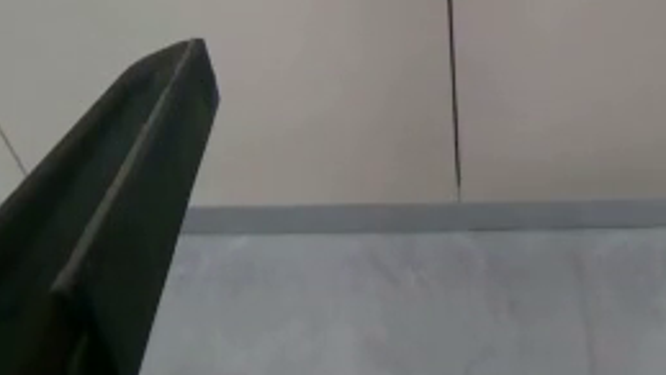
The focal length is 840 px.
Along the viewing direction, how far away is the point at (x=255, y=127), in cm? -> 77.3 cm.
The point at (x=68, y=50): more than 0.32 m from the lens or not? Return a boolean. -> True
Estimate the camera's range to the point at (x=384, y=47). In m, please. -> 0.685 m.
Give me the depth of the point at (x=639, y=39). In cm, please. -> 64.6 cm.
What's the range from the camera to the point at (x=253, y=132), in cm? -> 77.7 cm.
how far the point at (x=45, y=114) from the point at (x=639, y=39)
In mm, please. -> 520 mm.
